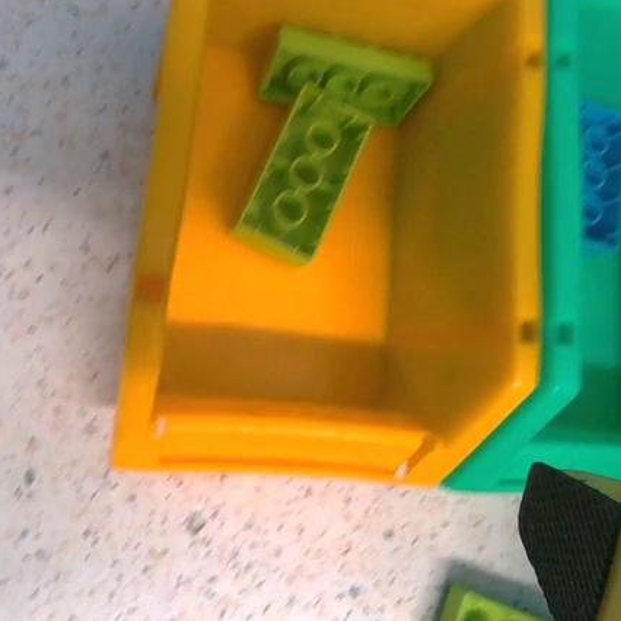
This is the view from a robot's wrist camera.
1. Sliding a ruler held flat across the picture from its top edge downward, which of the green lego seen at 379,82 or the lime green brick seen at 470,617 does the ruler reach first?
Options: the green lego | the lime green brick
the green lego
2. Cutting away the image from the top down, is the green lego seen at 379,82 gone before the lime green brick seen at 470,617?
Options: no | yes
yes
